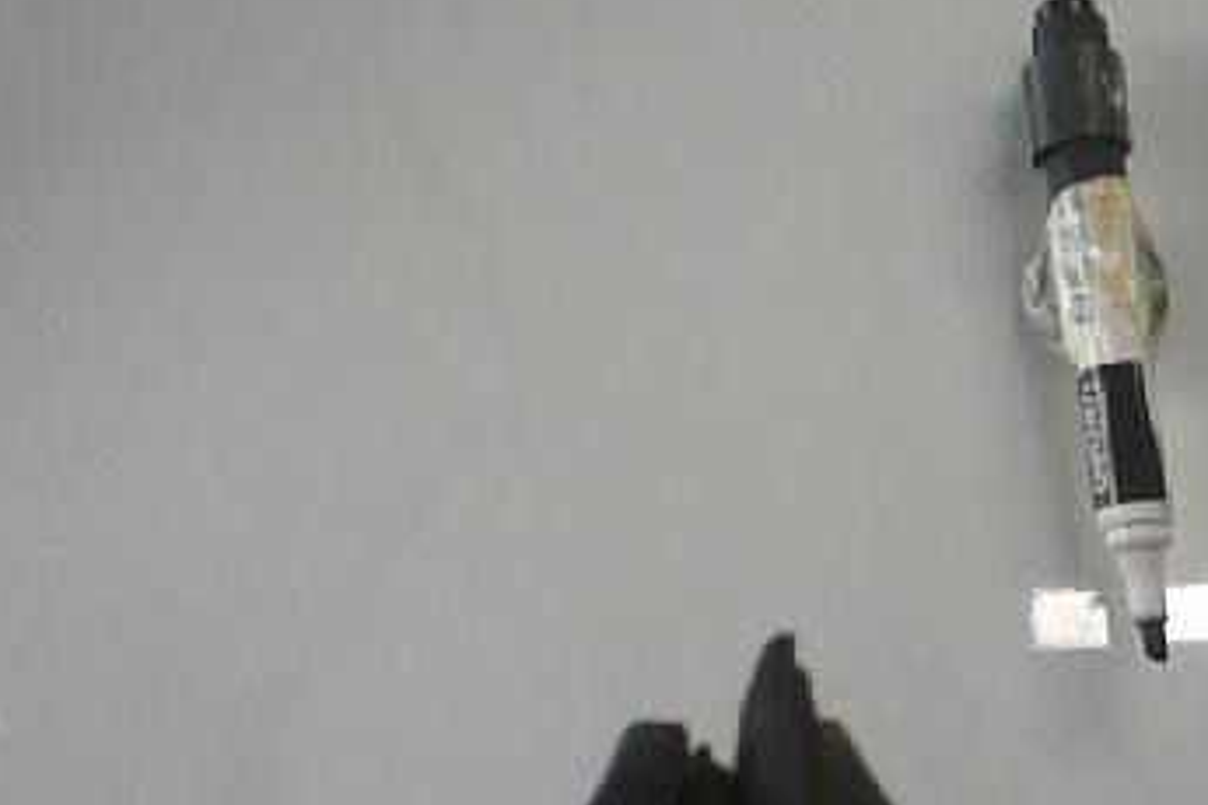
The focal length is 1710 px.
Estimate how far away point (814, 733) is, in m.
0.12
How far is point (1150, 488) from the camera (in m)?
0.33
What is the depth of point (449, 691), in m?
0.36
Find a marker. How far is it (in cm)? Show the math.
Position in the image: (1101, 271)
Edges: (1048, 2), (1165, 596)
Apparent size = √((1165 − 1048)² + (596 − 2)²) = 605 px
Actual size ≈ 12.3 cm
Depth = focal length × actual size ÷ apparent size = 1710 × 12.3 ÷ 605 = 34.8 cm
